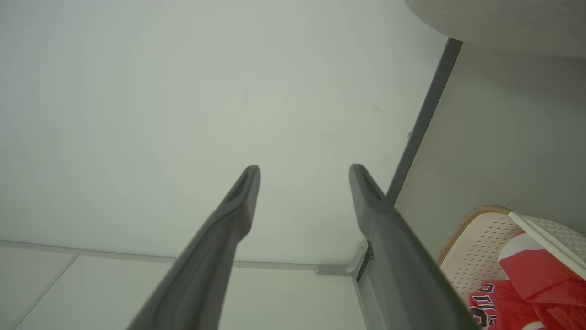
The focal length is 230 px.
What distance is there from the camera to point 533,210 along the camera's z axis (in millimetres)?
424

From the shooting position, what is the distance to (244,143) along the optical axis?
0.74 m

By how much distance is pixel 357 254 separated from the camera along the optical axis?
103.6 centimetres

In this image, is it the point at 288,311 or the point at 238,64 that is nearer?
the point at 238,64

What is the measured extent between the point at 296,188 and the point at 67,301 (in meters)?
0.90

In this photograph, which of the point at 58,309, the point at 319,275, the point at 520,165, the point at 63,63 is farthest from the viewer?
the point at 319,275

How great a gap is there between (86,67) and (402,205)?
1046 mm

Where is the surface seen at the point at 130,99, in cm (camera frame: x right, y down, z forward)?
(-46.4, -23.3, 62.6)

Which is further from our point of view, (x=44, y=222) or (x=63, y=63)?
(x=44, y=222)

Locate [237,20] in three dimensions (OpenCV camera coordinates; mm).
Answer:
(-145, -407, 565)

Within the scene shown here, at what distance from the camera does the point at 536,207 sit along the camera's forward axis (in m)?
0.42

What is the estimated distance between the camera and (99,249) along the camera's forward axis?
90.5 centimetres

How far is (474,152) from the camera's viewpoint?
1.849 ft

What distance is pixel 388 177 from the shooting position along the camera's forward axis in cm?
84.8

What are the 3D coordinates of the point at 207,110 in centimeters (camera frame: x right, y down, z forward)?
(-26.2, -21.3, 67.4)

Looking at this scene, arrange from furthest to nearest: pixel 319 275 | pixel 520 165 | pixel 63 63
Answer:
pixel 319 275 → pixel 63 63 → pixel 520 165

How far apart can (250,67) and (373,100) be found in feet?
1.25

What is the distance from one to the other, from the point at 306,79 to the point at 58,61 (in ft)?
2.16

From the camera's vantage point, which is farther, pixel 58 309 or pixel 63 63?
pixel 58 309

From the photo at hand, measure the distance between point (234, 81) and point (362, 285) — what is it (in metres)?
0.98

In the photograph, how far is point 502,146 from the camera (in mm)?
497

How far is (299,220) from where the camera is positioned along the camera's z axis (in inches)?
36.43

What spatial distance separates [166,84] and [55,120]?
0.35 meters
